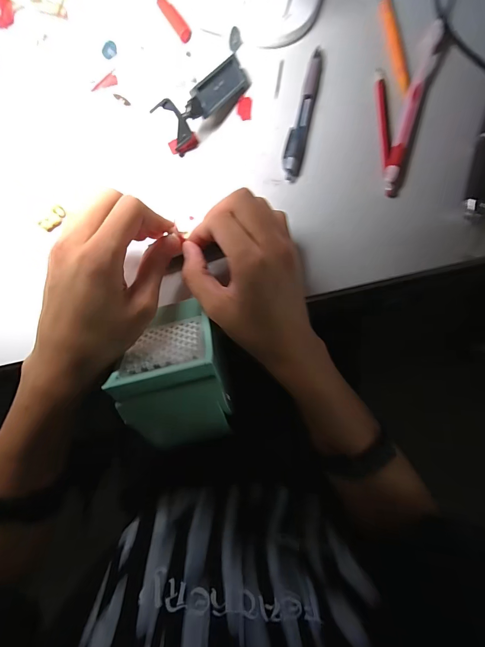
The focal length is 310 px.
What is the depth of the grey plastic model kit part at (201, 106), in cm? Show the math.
Opposite edges: (149, 112), (235, 55)
Real size parallel to the image plane ≈ 9.7 cm
Size in pixels = sqrt((235 - 149)^2 + (112 - 55)^2) = 103 px
Depth = focal length * real size / size in pixels = 310 * 9.7 / 103 = 29.2 cm
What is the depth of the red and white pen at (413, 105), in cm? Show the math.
Opposite edges: (438, 19), (387, 196)
Real size parallel to the image plane ≈ 17.7 cm
Size in pixels = sqrt((438 - 387)^2 + (196 - 19)^2) = 184 px
Depth = focal length * real size / size in pixels = 310 * 17.7 / 184 = 29.8 cm
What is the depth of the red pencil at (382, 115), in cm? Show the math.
Opposite edges: (377, 71), (387, 165)
Real size parallel to the image plane ≈ 9.1 cm
Size in pixels = sqrt((387 - 377)^2 + (165 - 71)^2) = 95 px
Depth = focal length * real size / size in pixels = 310 * 9.1 / 95 = 29.7 cm
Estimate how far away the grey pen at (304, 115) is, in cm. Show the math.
Opposite edges: (317, 47), (287, 181)
Real size parallel to the image plane ≈ 13.2 cm
Size in pixels = sqrt((317 - 287)^2 + (181 - 47)^2) = 137 px
Depth = focal length * real size / size in pixels = 310 * 13.2 / 137 = 29.9 cm
